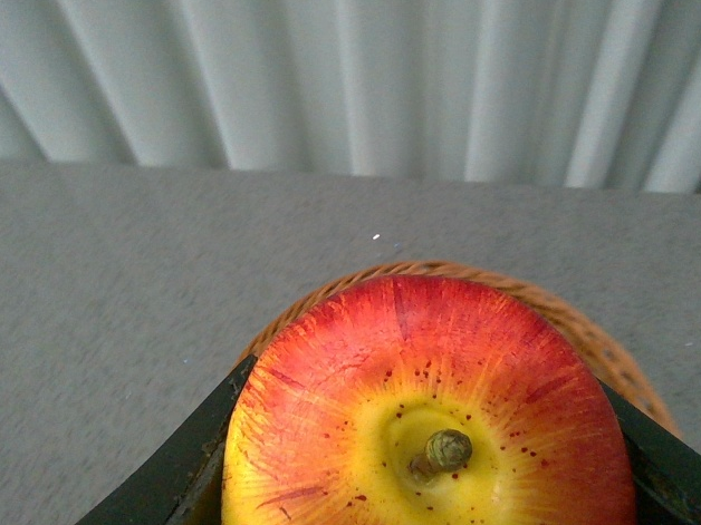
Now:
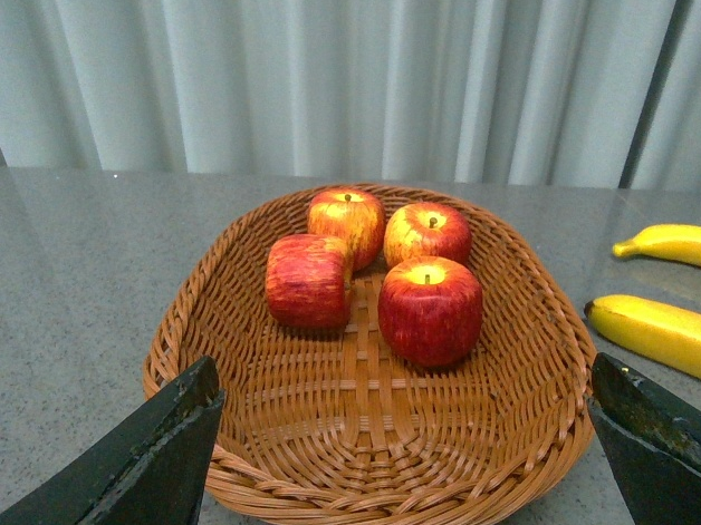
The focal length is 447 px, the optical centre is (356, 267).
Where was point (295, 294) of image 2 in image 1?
out of view
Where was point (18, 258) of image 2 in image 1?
[35, 327]
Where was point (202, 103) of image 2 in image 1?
[237, 91]
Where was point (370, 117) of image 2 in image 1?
[452, 101]
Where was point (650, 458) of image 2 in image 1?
on the gripper
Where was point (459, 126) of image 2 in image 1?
[580, 114]
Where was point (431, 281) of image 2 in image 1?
out of view
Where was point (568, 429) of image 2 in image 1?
out of view
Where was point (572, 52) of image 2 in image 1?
out of view
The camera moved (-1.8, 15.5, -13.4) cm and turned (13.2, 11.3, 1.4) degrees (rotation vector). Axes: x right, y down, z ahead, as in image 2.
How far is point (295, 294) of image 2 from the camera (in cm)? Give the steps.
In image 1: out of view, so can't triangulate
Depth by eye: about 29.7 cm
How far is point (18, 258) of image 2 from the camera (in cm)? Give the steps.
In image 1: (35, 327)
Lens distortion: small
Without the rotation = (35, 327) rotated by (-13.2, -11.3, -1.4) degrees = (-152, 473)
Shift in y = 473 - 258 = 215 px
Pixels from centre = 473 - 267 = 206 px
Depth = (focal length * move down - pixels from centre * move ahead) / shift = (447 * 15.5 - 206 * (-13.4)) / 215 = (6928.5 - (-2760.4)) / 215 = 9688.9 / 215 = 45.1 cm
